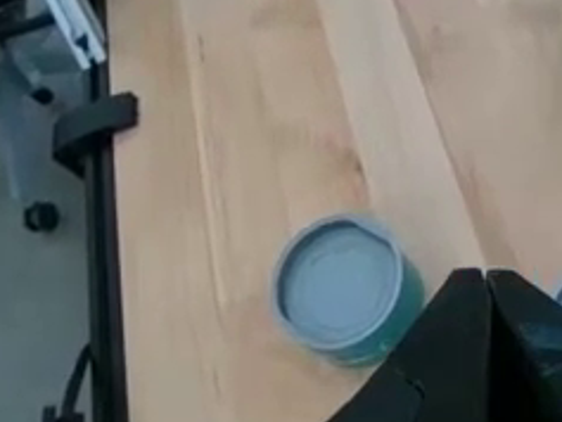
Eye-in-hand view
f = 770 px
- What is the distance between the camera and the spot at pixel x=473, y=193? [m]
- 0.38 m
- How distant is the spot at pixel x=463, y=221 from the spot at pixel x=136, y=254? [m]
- 0.19 m
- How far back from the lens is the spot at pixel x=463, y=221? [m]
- 0.37 m
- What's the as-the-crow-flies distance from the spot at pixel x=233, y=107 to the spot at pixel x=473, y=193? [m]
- 0.17 m
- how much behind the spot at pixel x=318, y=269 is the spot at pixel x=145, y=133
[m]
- 0.14 m
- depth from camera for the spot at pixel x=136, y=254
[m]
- 0.46 m
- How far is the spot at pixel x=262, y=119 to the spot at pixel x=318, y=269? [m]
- 0.13 m
